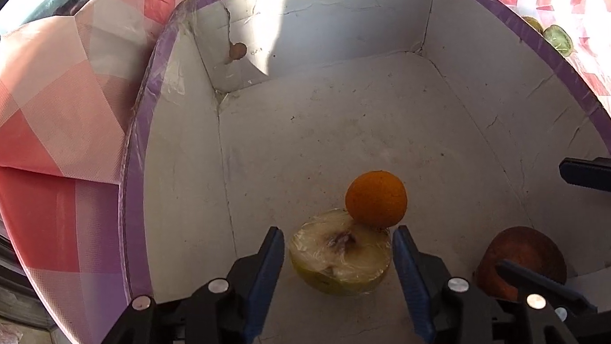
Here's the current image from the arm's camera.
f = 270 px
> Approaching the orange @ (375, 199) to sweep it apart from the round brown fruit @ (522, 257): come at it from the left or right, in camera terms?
right
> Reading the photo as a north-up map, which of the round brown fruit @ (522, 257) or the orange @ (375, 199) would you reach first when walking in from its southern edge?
the round brown fruit
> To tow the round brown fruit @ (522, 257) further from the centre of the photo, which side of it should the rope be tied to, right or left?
right
